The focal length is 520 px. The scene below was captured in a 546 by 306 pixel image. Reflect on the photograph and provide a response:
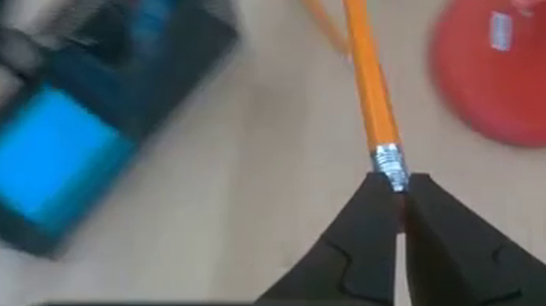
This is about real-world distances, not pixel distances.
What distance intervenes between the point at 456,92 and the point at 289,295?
342 millimetres

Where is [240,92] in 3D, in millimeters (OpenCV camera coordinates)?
(-23, -45, 394)

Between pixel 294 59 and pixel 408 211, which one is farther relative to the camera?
pixel 294 59

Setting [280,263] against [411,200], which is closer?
[411,200]

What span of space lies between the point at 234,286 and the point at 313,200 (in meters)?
0.076

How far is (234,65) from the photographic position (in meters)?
0.401

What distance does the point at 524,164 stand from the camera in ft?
1.218

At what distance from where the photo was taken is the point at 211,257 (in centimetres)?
35.6

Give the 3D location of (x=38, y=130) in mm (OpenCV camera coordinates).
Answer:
(-157, -16, 381)

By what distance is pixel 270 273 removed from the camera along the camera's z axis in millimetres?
352

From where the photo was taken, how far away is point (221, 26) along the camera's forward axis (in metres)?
0.391

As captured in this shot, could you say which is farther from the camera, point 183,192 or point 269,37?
point 269,37

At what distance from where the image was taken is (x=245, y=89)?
39.5cm

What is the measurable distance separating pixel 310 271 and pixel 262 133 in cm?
31.7

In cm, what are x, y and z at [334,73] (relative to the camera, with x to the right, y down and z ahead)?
(4.8, -6.1, 39.7)

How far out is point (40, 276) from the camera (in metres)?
0.355

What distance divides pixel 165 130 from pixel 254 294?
13.0cm

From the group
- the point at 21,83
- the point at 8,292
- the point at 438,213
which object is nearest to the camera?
the point at 438,213

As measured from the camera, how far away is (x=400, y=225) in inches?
3.69

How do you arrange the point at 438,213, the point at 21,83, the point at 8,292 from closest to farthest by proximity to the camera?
1. the point at 438,213
2. the point at 8,292
3. the point at 21,83

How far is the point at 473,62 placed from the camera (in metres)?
0.371

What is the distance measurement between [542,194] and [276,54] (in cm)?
22.6

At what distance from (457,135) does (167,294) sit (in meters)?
0.231
